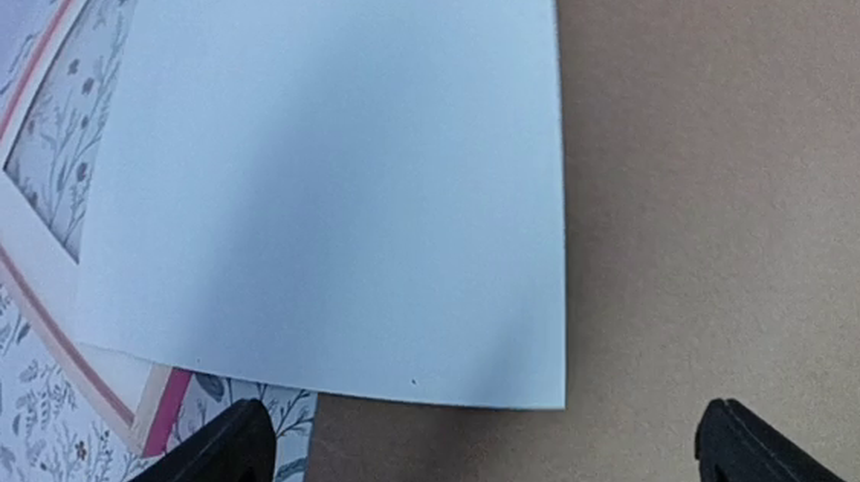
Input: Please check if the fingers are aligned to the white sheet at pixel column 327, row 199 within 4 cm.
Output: nope
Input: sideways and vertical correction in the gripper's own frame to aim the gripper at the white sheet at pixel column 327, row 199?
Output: 7.2 cm left; 2.2 cm down
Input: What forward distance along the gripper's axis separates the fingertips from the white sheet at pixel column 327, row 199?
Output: 14.0 cm
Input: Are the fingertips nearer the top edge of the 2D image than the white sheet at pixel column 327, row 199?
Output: nope
